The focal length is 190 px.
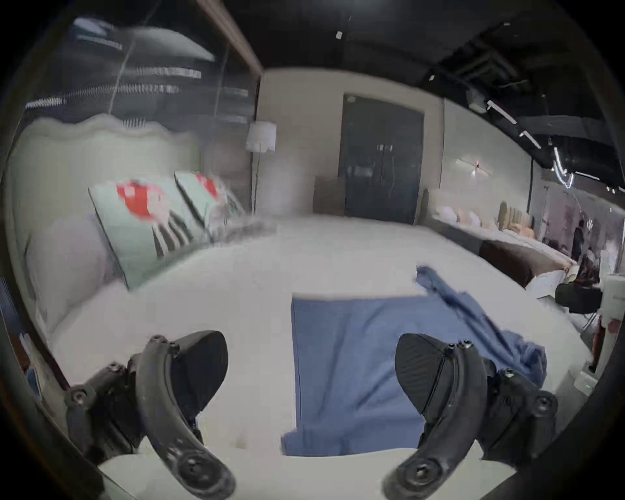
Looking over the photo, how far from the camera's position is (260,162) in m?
2.656

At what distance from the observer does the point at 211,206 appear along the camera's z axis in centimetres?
80.3

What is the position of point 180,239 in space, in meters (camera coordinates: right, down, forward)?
(-0.454, -0.037, 0.532)

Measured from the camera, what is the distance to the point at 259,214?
1330 millimetres

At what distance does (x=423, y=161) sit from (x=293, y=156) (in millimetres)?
2202

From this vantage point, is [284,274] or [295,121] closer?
[284,274]

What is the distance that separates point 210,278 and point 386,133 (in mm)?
3156

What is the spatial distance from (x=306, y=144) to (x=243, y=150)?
3.158 ft

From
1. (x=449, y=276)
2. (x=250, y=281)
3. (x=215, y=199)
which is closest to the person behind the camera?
(x=250, y=281)

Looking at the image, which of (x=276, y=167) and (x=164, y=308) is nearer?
(x=164, y=308)

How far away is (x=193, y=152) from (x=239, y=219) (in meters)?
0.827

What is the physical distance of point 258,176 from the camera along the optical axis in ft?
8.936

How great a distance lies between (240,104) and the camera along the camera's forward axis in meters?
1.830

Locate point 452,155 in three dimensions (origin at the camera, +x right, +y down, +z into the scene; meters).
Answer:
(2.545, -1.722, 2.458)

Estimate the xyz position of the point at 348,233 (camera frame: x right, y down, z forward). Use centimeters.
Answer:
(19.6, -9.1, 100.8)

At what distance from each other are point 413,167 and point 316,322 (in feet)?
10.578

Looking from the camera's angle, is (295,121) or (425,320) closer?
(425,320)

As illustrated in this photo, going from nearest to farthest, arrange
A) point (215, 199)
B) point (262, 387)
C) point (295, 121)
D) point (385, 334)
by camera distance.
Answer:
point (262, 387), point (385, 334), point (215, 199), point (295, 121)

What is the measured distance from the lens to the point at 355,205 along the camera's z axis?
290.3 centimetres

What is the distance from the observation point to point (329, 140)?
2542mm

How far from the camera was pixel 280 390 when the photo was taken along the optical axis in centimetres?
21.2

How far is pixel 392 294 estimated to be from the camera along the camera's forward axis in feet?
1.494

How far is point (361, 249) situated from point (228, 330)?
614 millimetres
